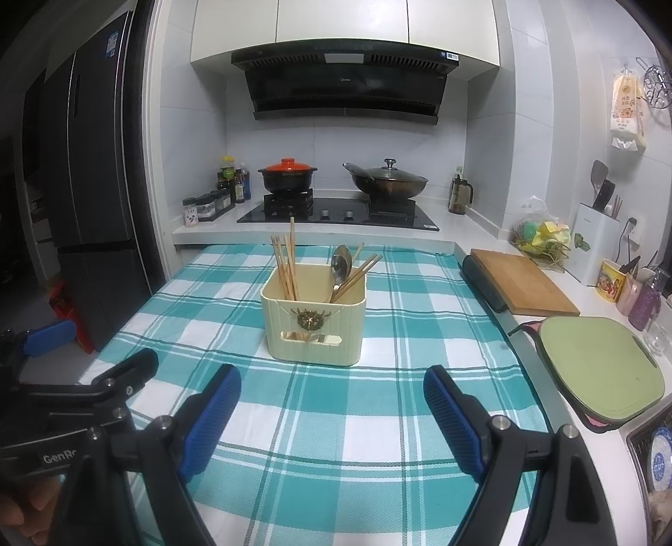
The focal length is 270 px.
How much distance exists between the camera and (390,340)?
1.606ft

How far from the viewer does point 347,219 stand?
0.981 metres

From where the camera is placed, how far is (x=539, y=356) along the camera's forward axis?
0.348 m

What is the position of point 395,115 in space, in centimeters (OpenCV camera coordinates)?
(29.6, -78.7, 115.2)

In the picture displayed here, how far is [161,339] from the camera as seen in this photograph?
1.499 feet

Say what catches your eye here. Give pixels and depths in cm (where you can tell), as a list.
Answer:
- metal spoon [341,267]: 45.8 cm
- cream utensil holder [314,326]: 39.5 cm
- green cutting board [599,366]
- wooden board [522,282]: 54.4 cm
- teal checked tablecloth [336,427]: 32.5 cm

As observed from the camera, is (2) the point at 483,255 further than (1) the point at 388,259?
No

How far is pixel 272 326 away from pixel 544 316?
0.546 m

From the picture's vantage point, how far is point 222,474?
0.792ft

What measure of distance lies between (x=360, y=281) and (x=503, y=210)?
0.763m

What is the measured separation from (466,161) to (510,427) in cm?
142.9

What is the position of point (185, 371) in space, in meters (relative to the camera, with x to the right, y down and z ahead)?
(-0.262, 0.168, 0.393)

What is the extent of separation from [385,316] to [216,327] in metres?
0.355

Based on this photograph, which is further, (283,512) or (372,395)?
(372,395)

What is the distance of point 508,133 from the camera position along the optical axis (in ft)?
2.491

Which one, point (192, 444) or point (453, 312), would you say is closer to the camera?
point (192, 444)

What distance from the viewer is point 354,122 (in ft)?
3.926

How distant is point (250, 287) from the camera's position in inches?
25.79
